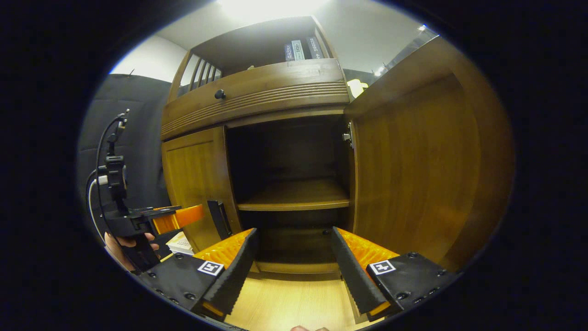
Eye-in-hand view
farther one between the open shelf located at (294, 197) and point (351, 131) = the open shelf located at (294, 197)
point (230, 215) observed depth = 35 cm
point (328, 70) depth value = 26 cm
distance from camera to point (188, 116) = 31 cm
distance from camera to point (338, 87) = 26 cm
